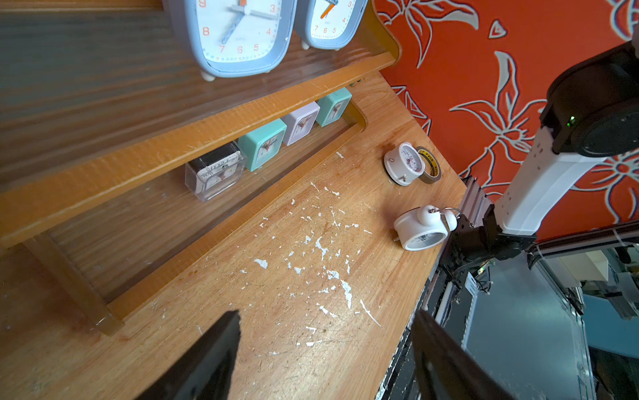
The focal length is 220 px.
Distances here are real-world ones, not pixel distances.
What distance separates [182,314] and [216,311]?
0.03m

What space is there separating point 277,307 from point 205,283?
9.1 cm

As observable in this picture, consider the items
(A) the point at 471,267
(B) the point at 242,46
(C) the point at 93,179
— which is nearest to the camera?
(C) the point at 93,179

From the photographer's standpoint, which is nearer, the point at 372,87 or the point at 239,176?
the point at 239,176

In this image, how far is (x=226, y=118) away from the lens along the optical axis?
17.3cm

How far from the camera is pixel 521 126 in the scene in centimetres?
62.4

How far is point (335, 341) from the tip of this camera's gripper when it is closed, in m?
0.25

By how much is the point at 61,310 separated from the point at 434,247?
21.99 inches

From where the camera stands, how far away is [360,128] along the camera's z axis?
1.613ft

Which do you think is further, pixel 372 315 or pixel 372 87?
pixel 372 87

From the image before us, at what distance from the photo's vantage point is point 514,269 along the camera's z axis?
2.076 ft

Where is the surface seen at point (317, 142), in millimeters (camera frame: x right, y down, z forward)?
(-11, -92, 431)

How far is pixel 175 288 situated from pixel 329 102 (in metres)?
0.34

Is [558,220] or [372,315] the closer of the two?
[372,315]

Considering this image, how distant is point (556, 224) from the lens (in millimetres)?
680

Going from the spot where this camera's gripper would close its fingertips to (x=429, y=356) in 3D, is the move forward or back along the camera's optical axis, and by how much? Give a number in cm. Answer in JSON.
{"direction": "back", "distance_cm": 2.3}

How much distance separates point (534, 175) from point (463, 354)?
0.39 meters

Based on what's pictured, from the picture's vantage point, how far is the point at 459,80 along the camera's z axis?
0.66 meters

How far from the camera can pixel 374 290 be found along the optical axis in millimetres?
370

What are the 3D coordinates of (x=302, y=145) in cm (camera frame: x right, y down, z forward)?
(-3.8, -8.2, 40.9)

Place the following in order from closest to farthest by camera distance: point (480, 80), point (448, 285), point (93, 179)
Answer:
point (93, 179) < point (448, 285) < point (480, 80)

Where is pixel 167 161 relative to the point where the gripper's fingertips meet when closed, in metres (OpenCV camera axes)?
(-0.097, -0.069, 0.043)

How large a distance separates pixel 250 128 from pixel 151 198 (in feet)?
0.56

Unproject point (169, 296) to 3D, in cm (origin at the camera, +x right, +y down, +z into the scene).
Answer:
(-16.2, 10.2, 23.7)

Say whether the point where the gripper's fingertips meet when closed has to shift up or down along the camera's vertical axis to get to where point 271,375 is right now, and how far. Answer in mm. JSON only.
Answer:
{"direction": "down", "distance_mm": 142}

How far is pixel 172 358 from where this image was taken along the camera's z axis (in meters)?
0.22

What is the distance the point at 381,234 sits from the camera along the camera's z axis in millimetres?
430
